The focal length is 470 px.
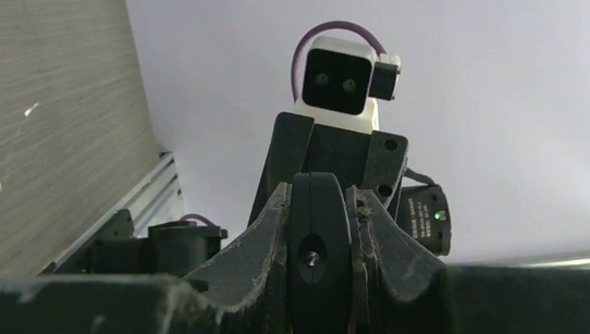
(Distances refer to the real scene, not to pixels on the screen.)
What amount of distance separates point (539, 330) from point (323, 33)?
0.766 metres

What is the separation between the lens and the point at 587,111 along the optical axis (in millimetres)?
780

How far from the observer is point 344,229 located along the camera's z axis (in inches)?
4.01

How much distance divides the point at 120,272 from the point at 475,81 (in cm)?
61.0

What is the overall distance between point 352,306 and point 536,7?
0.794 metres

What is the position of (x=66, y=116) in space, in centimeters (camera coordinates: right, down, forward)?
(-25.7, -5.8, 55.4)

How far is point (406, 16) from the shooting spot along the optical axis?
29.32 inches

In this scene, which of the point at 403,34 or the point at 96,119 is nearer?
the point at 96,119

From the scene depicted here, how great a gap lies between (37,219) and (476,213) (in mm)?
700

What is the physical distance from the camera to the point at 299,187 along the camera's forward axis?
4.45 inches

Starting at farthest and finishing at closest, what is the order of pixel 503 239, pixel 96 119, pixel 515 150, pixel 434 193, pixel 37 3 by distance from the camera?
pixel 503 239, pixel 515 150, pixel 96 119, pixel 37 3, pixel 434 193

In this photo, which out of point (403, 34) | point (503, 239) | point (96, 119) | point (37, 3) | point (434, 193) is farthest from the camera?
point (503, 239)

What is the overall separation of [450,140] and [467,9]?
22.8 cm

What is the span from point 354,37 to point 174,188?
0.406m

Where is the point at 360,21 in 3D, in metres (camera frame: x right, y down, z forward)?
(0.109, -0.240, 0.751)

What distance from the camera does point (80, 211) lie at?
0.566 meters

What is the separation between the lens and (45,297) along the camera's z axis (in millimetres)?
35

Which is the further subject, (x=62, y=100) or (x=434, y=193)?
(x=62, y=100)

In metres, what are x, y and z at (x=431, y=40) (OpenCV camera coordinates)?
(0.229, -0.211, 0.755)

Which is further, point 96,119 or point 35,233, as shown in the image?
point 96,119

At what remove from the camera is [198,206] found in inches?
34.68

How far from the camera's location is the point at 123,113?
0.689m

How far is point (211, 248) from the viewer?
21.13 inches
